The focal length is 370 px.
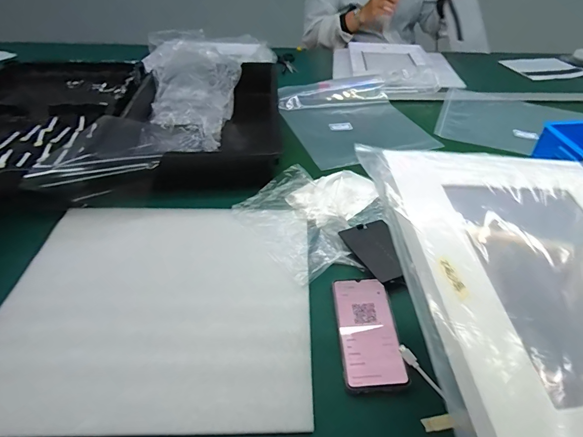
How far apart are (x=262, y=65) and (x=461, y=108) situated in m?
0.521

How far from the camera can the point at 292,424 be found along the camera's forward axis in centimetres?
36.7

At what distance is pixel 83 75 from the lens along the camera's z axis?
0.933m

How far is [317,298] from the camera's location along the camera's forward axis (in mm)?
471

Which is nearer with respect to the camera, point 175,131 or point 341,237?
point 341,237

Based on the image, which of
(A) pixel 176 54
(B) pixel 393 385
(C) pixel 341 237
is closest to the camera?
(B) pixel 393 385

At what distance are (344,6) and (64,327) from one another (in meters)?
1.386

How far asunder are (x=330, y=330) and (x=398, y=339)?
81mm

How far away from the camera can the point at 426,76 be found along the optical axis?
98.0 cm

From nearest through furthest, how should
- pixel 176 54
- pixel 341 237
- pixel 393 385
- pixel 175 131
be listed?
1. pixel 393 385
2. pixel 341 237
3. pixel 175 131
4. pixel 176 54

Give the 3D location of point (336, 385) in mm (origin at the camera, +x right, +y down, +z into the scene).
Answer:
(50, 183, 395)

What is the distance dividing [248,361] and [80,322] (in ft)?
0.709

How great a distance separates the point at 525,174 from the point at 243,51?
1.008 meters

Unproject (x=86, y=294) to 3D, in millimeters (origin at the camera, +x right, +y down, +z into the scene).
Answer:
(-265, 99, 496)

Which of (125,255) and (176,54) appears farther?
(176,54)

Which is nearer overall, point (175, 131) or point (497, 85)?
point (175, 131)

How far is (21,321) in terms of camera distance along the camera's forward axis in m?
0.469

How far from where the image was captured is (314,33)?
1352 mm

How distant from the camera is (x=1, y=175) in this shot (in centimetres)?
56.6

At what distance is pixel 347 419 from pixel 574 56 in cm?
144.9

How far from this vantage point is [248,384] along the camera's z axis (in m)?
0.397

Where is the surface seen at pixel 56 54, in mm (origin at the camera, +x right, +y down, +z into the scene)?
(-743, -521, 1227)

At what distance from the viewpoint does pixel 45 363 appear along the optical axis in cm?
42.6
